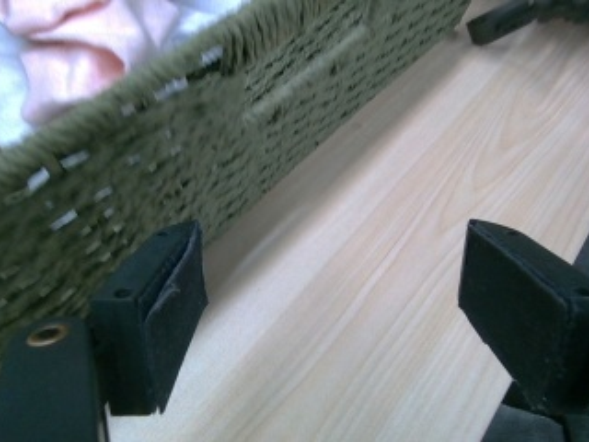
Input: The basket wall at <208, 139> nearer to the lens than the pink cloth at <74, 63>? (Y/N)
Output: Y.
Input: Range to the spot at pixel <571, 85> (mm)? Digits only.
Output: 297
Input: the spot at pixel <442, 389> or the spot at pixel <107, 63> nearer to camera
Output: spot at pixel <107, 63>
Input: Camera-to-spot at pixel <387, 146> range (mm)? Digits only.
Output: 248
Input: Find the distance between the spot at pixel <109, 94> and the camera. (Unit: mm) Digits only.
Output: 93
Input: Any idea how far the basket wall at <208, 139> is from the pink cloth at <74, 63> (mm)? Digits only.
Output: 80
Input: How far off is the spot at pixel <299, 210> from whoever took this picture (mm)? Digits only.
Output: 220
Input: Say how far the spot at pixel <442, 389> is from the spot at pixel <387, 146>. (Unit: mm) Digits only.
Output: 140
